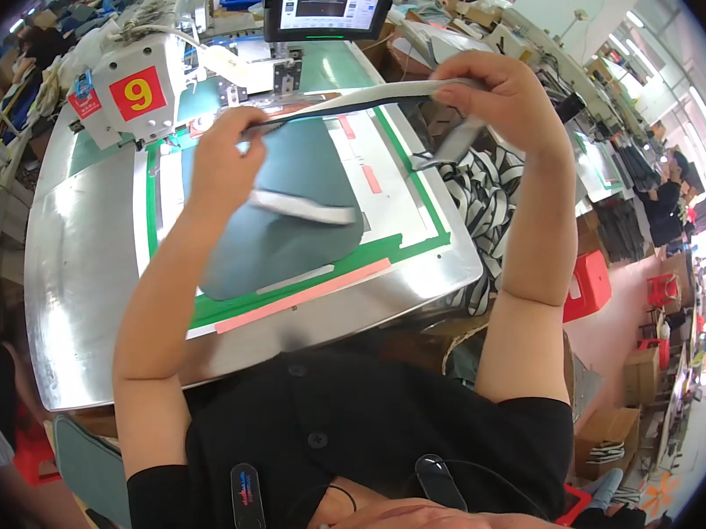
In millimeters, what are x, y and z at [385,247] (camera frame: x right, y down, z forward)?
(54, -27, 443)

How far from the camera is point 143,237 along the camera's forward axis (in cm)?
34.2

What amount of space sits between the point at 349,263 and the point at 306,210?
0.344 feet

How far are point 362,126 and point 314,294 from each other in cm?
34.6

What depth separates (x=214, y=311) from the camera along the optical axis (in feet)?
1.161

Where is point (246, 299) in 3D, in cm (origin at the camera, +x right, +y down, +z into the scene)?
(-15.2, 5.0, 36.6)

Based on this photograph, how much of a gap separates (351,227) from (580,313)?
1587 mm

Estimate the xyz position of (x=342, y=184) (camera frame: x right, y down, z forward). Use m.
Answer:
(-0.018, -0.136, 0.450)

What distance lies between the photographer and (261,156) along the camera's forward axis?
233 millimetres

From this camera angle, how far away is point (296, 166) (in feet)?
1.381

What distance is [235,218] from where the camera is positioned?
14.67 inches

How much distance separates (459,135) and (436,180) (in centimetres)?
21.1

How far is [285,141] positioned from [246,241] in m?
0.189

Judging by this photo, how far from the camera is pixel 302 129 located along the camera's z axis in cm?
44.8

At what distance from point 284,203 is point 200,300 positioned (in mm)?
192

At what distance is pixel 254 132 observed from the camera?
230 mm

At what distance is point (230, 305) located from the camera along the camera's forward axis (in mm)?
359

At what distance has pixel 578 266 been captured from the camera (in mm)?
992
